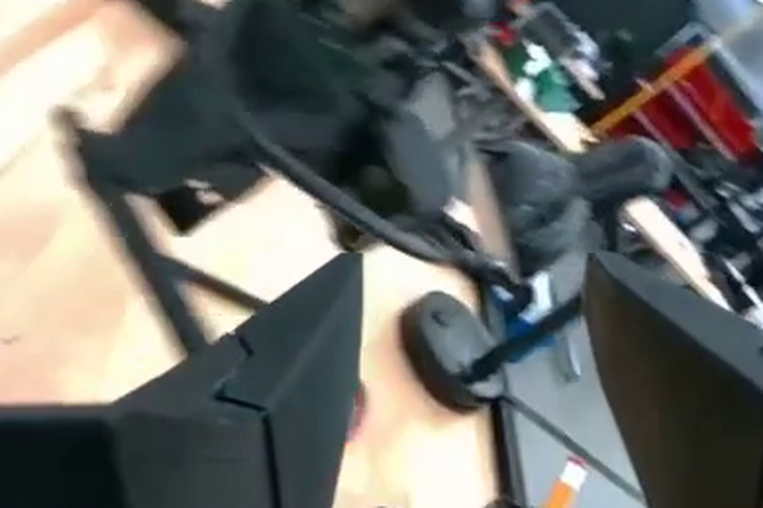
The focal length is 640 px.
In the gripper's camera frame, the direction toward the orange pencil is down.
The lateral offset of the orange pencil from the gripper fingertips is 96 mm right.
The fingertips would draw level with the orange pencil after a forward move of 233 mm.
